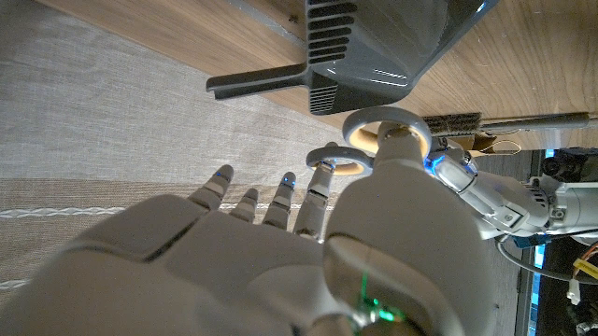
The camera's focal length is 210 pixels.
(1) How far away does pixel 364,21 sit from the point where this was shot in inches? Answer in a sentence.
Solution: Judging by eye, pixel 364,21 is 10.3 inches from the camera.
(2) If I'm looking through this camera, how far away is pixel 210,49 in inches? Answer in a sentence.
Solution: Looking through the camera, pixel 210,49 is about 15.3 inches away.
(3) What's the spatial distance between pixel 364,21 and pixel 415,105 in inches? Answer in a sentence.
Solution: In the real scene, pixel 364,21 and pixel 415,105 are separated by 11.4 inches, point to point.
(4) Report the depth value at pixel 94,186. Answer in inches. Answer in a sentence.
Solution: Measured from the camera, pixel 94,186 is 15.2 inches away.
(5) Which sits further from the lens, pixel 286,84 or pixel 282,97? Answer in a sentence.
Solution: Of the pair pixel 282,97 and pixel 286,84, the one farther out is pixel 282,97.
